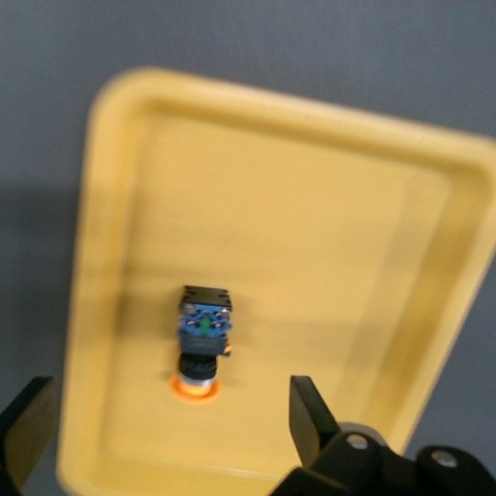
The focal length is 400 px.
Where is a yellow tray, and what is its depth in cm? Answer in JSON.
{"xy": [322, 217], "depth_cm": 27.3}
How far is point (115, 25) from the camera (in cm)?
23.5
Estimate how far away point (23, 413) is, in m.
0.124
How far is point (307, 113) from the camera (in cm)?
23.2
